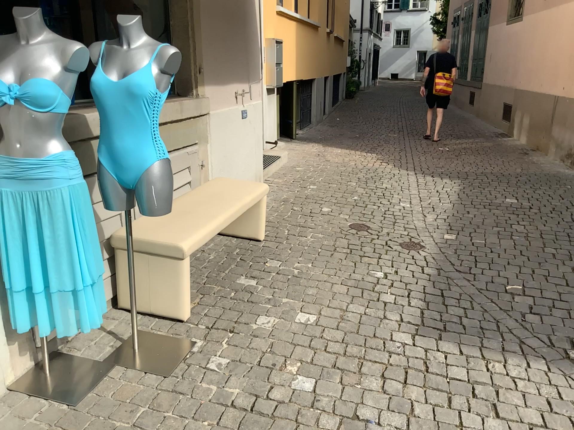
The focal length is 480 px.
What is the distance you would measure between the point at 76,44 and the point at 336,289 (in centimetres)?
209

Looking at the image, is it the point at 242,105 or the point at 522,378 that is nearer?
the point at 522,378

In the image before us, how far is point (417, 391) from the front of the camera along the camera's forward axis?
7.25ft

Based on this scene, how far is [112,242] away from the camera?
2.61 metres

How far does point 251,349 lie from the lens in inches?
96.6

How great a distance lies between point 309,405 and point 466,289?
5.38 feet

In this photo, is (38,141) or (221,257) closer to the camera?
(38,141)

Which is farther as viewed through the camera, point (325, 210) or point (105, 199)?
point (325, 210)

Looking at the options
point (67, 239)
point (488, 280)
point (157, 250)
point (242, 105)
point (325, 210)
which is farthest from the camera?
point (325, 210)

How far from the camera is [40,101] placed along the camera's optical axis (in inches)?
66.4

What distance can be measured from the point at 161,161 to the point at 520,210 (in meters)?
4.10

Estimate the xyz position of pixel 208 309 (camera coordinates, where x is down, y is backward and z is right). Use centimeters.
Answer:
(55, -281, -43)

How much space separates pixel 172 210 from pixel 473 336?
1.90 m

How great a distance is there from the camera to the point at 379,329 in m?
2.69

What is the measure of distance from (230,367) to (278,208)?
8.11ft

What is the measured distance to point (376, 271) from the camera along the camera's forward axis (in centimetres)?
343

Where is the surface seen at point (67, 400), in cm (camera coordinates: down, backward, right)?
(78, -201, -91)

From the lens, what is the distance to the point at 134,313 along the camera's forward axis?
2559mm

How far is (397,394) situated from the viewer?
219 centimetres

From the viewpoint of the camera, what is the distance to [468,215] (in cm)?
472

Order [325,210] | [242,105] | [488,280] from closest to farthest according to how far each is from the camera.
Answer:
[488,280]
[242,105]
[325,210]

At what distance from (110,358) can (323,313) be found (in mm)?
1195

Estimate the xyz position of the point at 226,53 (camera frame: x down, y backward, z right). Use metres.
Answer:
(-1.33, -3.92, -0.46)
